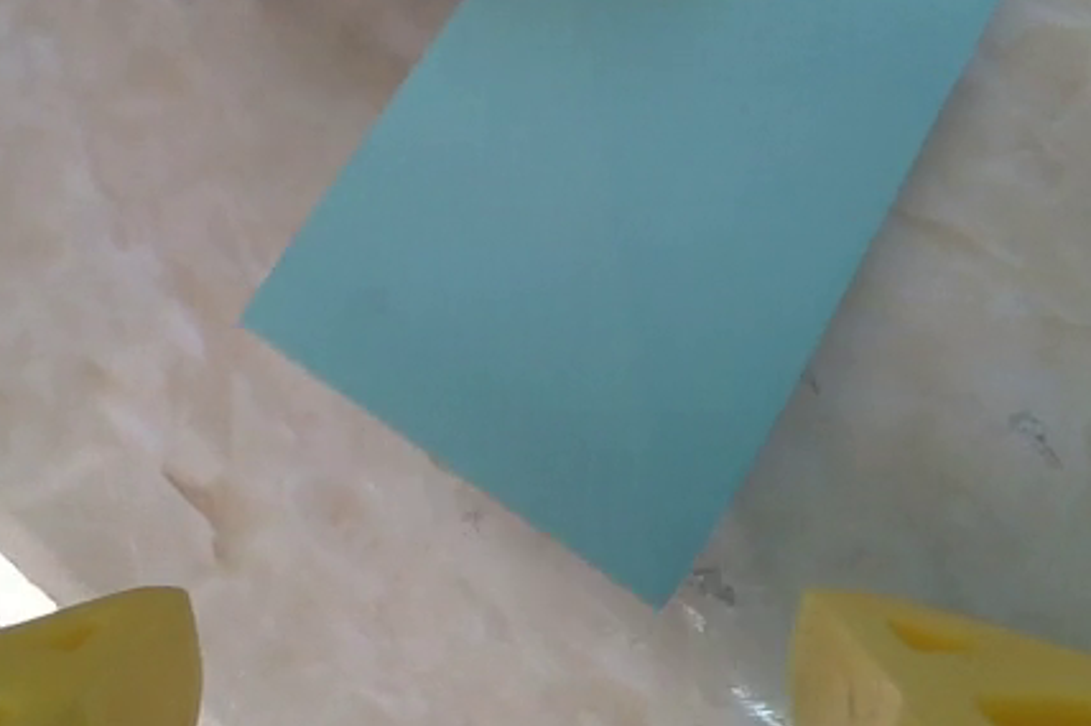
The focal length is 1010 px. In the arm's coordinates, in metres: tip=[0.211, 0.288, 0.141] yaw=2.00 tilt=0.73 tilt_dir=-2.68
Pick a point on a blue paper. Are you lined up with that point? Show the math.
Blue paper: at (572, 271)
Going straight down, the gripper lands at: (506, 586)
Error right in the picture ≈ 0.012 m
Error up in the picture ≈ 0.052 m
Picture right, in the arm's axes = (cos(yaw), sin(yaw)) = (cos(2.00), sin(2.00)) = (-0.416, 0.909)
Picture up, in the arm's axes = (-sin(yaw), cos(yaw)) = (-0.909, -0.416)
Move = error right × picture right + error up × picture up = 0.012 × (-0.416, 0.909) + 0.052 × (-0.909, -0.416) = (-0.052, -0.011) m
Target = tip + move = (0.211, 0.288) + (-0.052, -0.011) = (0.159, 0.277) m
Length of the move = √((-0.052)² + (-0.011)²) = 0.053 m
Lined up (within 0.02 m)? 0.053 ≥ 0.02, so no
